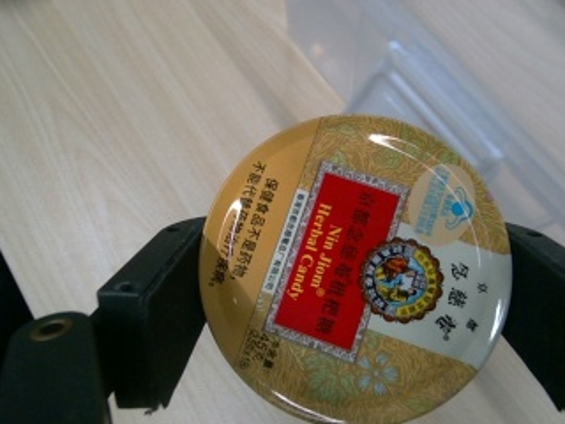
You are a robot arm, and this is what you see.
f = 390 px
Prompt: Range to the round gold candy tin seen at (357, 269)? No need to be exact.
Response: 3 inches

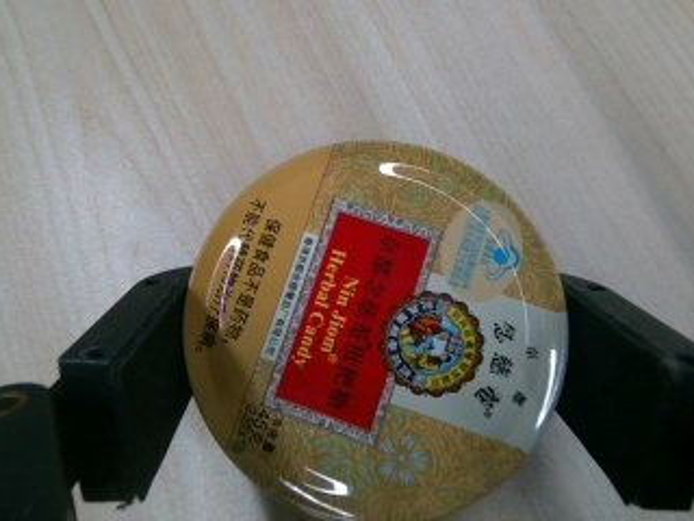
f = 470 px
Prompt: Range to the round candy tin seen at (378, 331)? No need to be exact.
Response: 3 inches

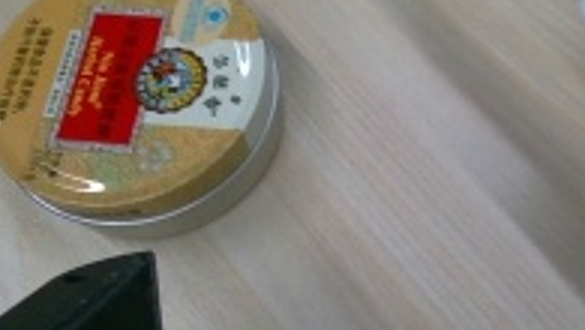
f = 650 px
Prompt: Range to the tin seen at (133, 91)? No need to be exact.
Response: 7 inches

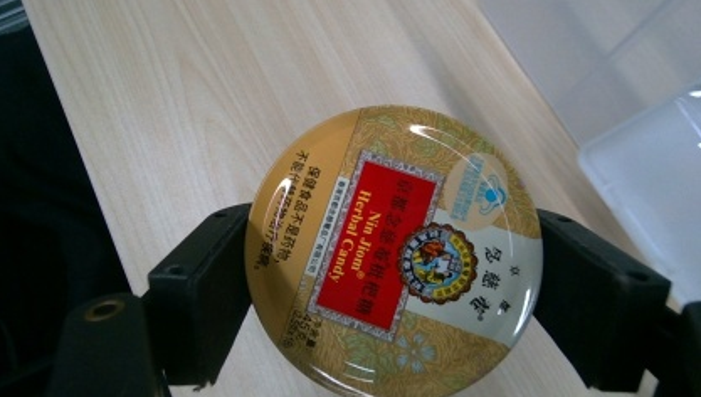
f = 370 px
Prompt: Range to the spot at (538, 147)? No need to be exact.
Response: 7 inches

